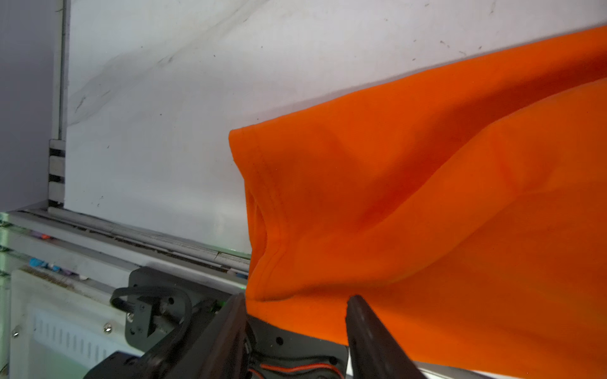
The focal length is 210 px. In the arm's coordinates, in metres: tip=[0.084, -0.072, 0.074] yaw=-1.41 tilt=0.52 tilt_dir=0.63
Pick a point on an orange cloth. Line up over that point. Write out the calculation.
Orange cloth: pixel (424, 158)
Spot straight below the gripper: (320, 258)
Offset right in the image ~ 0.065 m
Offset up in the image ~ 0.066 m
Image right, in the arm's axes = (cos(yaw), sin(yaw)) = (cos(-1.41), sin(-1.41)) = (0.160, -0.987)
Image up, in the arm's axes = (-sin(yaw), cos(yaw)) = (0.987, 0.160)
Move = offset right * image right + offset up * image up = 0.065 * (0.160, -0.987) + 0.066 * (0.987, 0.160) = (0.076, -0.054) m
Goal = tip + move = (0.084, -0.072) + (0.076, -0.054) = (0.160, -0.126) m
Length of the move = sqrt(0.076**2 + (-0.054)**2) = 0.093 m
Already lined up (within 0.02 m)? 0.093 >= 0.02, so no
